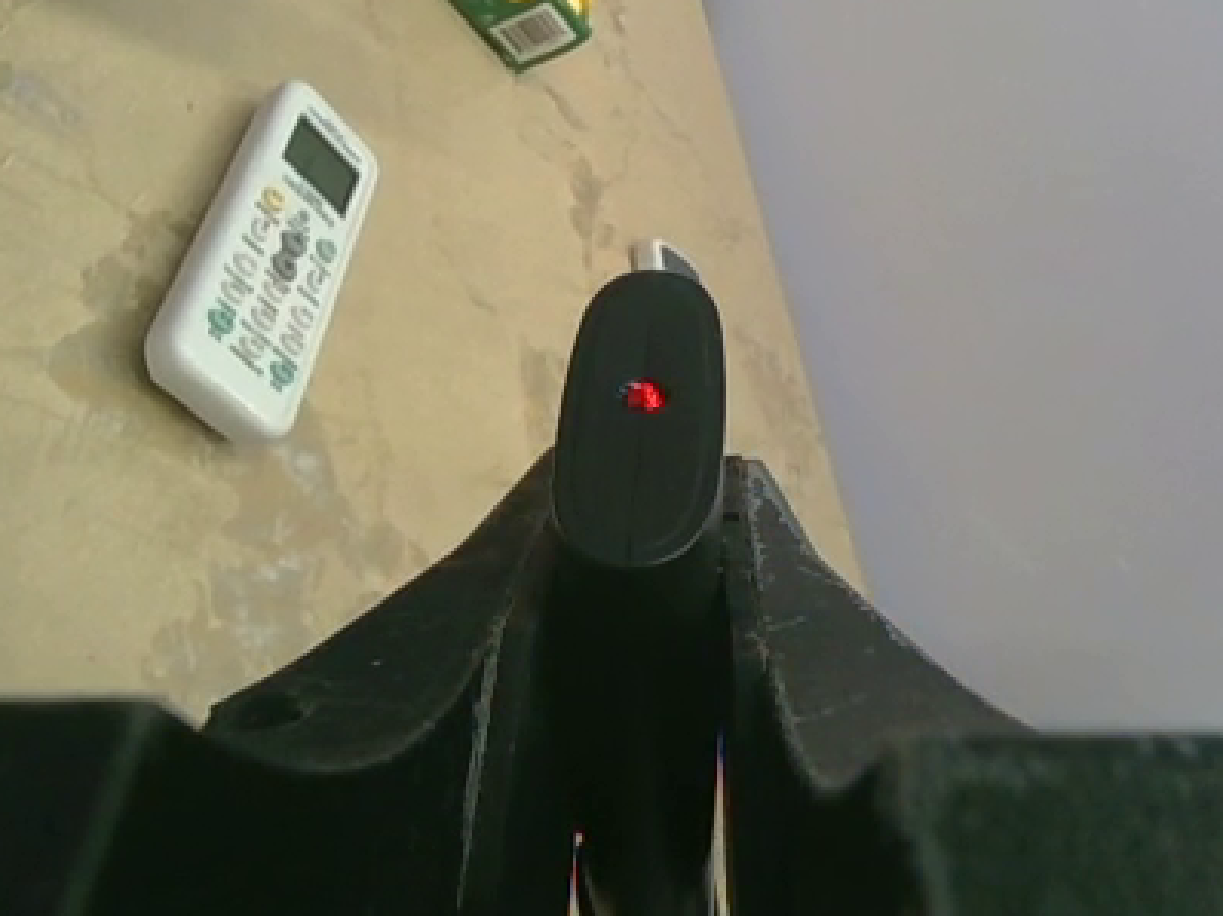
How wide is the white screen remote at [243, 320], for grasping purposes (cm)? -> 4.9 cm
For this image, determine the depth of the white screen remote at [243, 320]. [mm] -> 345 mm
